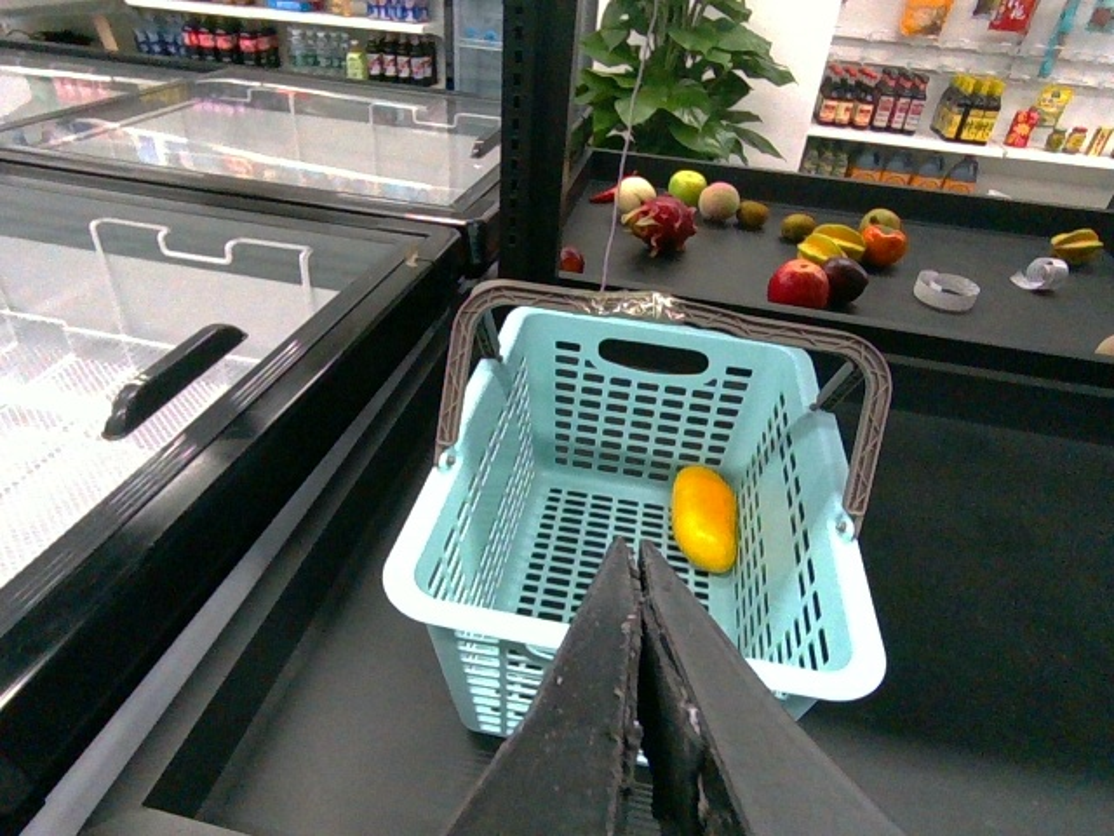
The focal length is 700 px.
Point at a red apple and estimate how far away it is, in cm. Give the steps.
Pixel: (798, 283)
Edge pixels: (771, 278), (828, 286)
Apparent size = √((828 − 771)² + (286 − 278)²) = 58 px
Real size ≈ 9.2 cm
Depth = focal length × real size ÷ apparent size = 700 × 9.2 ÷ 58 = 111.0 cm
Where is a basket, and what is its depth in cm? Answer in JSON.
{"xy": [597, 404], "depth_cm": 71.4}
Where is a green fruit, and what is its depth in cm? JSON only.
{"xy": [798, 225], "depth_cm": 143.3}
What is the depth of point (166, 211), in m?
0.964
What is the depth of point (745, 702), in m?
0.069
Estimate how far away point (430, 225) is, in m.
0.945
